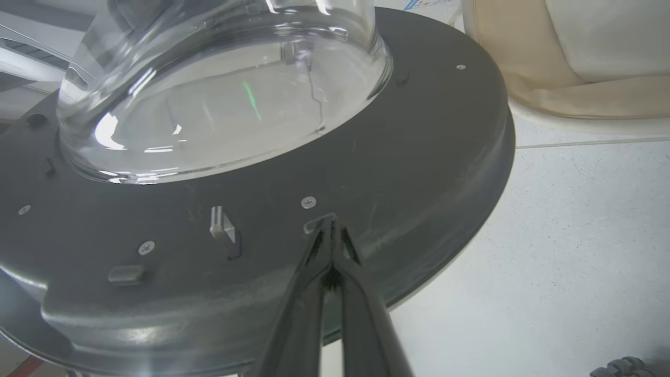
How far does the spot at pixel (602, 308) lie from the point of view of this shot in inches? 15.5
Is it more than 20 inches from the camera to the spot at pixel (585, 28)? no
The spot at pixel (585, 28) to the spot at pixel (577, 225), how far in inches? 12.6
